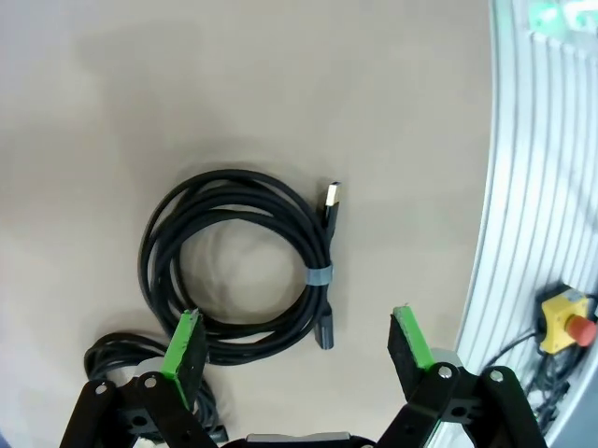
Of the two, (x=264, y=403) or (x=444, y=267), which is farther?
(x=264, y=403)

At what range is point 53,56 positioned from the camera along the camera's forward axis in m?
0.167

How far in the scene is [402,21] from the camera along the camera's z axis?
17.5cm

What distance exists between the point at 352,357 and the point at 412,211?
12.3 centimetres

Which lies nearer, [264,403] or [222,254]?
[222,254]

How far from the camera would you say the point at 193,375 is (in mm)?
118

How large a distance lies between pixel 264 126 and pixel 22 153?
7.22 inches

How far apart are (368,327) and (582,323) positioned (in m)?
0.367

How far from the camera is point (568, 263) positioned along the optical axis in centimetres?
41.0

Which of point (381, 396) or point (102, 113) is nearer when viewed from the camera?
point (102, 113)

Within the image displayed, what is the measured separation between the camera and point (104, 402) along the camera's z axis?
8.2cm

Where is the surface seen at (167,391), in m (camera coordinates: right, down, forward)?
(-0.040, 0.049, 0.091)

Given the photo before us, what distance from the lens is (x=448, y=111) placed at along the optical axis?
7.65 inches

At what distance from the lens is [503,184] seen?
36.1 cm

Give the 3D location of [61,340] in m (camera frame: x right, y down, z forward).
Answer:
(-0.209, 0.097, 0.238)

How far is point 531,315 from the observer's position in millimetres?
436

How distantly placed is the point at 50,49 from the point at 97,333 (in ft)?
0.729

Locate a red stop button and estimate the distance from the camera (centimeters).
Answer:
(570, 322), 36.4 centimeters
